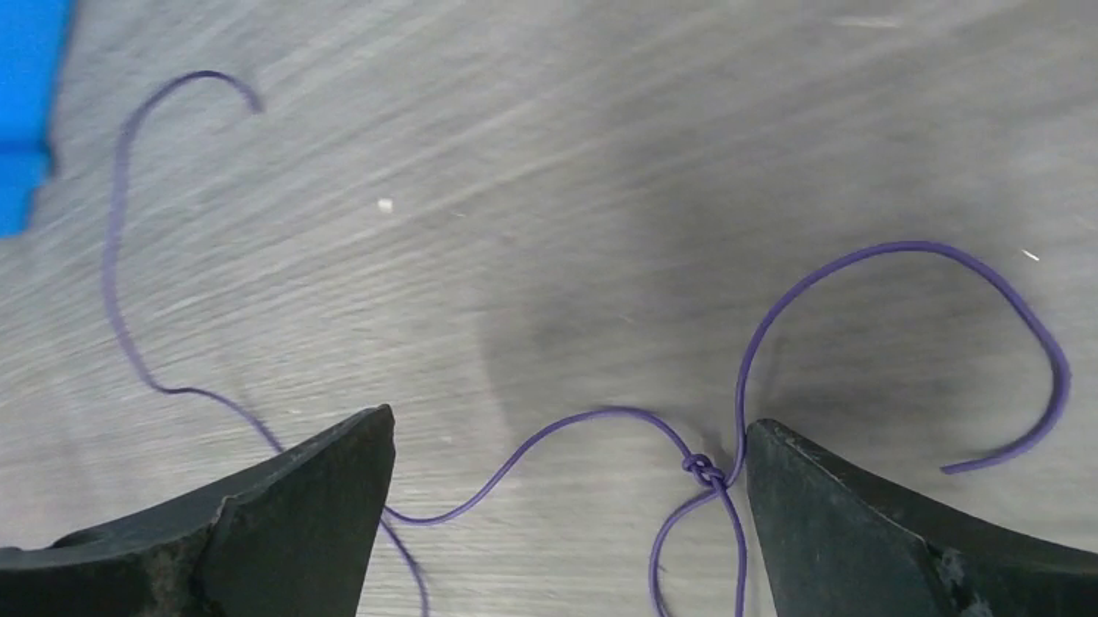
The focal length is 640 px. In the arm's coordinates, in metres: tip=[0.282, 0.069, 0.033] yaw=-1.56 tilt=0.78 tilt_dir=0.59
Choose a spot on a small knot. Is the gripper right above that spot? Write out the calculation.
Small knot: pixel (697, 466)
Where the gripper would land: (607, 399)
Error right in the picture ≈ 0.026 m
Error up in the picture ≈ -0.013 m
Picture right, in the arm's axes = (cos(yaw), sin(yaw)) = (cos(-1.56), sin(-1.56)) = (0.011, -1.000)
Picture up, in the arm's axes = (-sin(yaw), cos(yaw)) = (1.000, 0.011)
Move = error right × picture right + error up × picture up = 0.026 × (0.011, -1.000) + (-0.013) × (1.000, 0.011) = (-0.013, -0.026) m
New position = tip + move = (0.282, 0.069) + (-0.013, -0.026) = (0.269, 0.043) m
Length of the move = √((-0.013)² + (-0.026)²) = 0.029 m
Lined up (within 0.02 m)? 0.029 ≥ 0.02, so no
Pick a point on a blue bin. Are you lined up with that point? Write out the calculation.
Blue bin: pixel (5, 30)
Where the gripper would land: (607, 399)
Error right in the picture ≈ -0.220 m
Error up in the picture ≈ 0.107 m
Picture right, in the arm's axes = (cos(yaw), sin(yaw)) = (cos(-1.56), sin(-1.56)) = (0.011, -1.000)
Picture up, in the arm's axes = (-sin(yaw), cos(yaw)) = (1.000, 0.011)
Move = error right × picture right + error up × picture up = -0.220 × (0.011, -1.000) + 0.107 × (1.000, 0.011) = (0.105, 0.221) m
New position = tip + move = (0.282, 0.069) + (0.105, 0.221) = (0.387, 0.290) m
Length of the move = √(0.105² + 0.221²) = 0.245 m
Lined up (within 0.02 m)? 0.245 ≥ 0.02, so no
